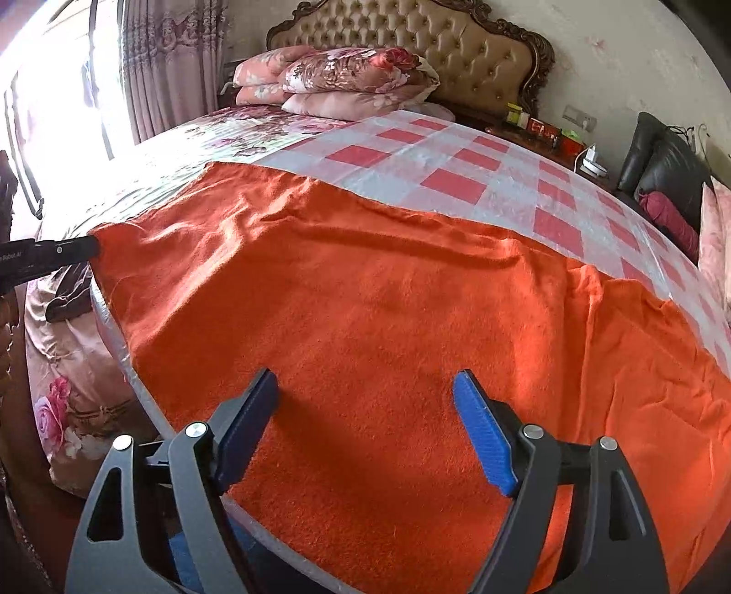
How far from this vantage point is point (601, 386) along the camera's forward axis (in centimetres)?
11.6

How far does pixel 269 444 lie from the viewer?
0.10 meters

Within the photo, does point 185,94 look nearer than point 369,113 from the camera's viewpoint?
No

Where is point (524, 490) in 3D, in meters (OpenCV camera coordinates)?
(0.037, 0.044, 0.048)

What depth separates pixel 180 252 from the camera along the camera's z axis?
17.5 centimetres

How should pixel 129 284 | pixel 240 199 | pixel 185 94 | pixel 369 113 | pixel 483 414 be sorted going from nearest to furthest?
pixel 483 414 < pixel 129 284 < pixel 240 199 < pixel 369 113 < pixel 185 94

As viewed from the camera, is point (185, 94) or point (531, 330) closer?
point (531, 330)

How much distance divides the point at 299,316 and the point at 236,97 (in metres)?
2.12

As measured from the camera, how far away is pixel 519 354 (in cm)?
13.1

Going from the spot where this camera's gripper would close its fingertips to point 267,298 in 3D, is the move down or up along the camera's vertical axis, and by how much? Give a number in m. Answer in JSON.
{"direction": "up", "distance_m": 0.040}

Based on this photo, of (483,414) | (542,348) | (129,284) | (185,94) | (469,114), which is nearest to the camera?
(483,414)

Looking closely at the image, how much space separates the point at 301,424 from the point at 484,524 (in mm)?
89

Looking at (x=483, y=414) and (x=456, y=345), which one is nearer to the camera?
(x=483, y=414)

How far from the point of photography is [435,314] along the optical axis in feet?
0.48

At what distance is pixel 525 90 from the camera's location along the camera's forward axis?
0.91 metres

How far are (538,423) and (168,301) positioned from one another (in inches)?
8.52

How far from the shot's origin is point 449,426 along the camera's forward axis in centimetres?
11.0

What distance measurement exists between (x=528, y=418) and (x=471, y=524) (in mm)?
55

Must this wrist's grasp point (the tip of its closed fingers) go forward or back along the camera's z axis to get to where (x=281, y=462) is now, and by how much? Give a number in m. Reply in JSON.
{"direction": "back", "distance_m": 0.030}

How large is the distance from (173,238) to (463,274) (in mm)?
219

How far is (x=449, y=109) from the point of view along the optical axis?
1.20 metres

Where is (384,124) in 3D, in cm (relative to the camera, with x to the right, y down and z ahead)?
(2.9, -29.6, 39.9)

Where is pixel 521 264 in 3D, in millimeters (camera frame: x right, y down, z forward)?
(105, -27, 171)

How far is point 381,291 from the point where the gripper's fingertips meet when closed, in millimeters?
52

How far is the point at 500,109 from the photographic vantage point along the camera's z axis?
40.88 inches

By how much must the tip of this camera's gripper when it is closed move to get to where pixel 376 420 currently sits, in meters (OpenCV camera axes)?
(0.003, 0.013, -0.017)

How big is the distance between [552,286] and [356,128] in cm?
36.7
